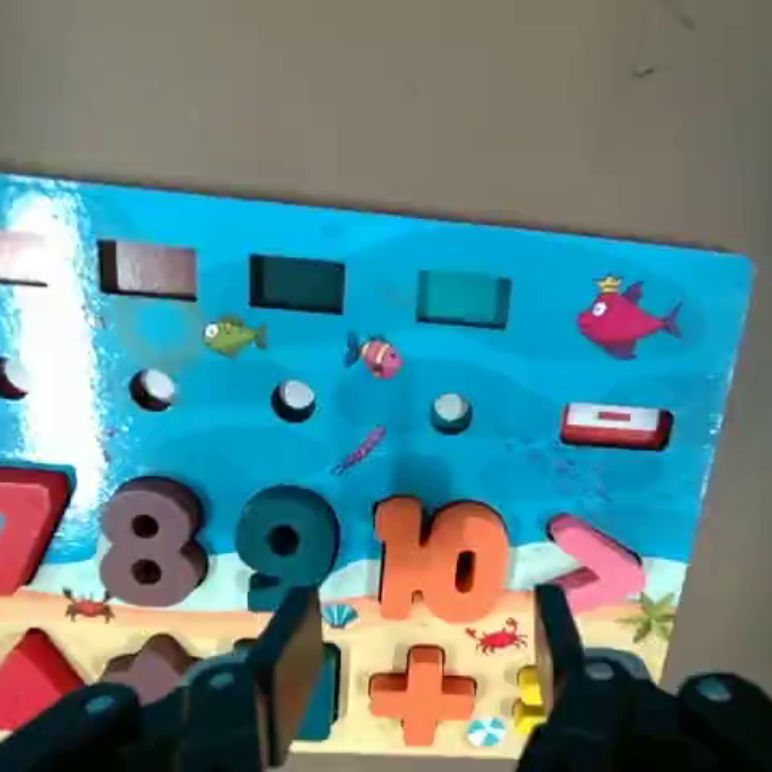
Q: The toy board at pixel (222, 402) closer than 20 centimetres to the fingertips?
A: Yes
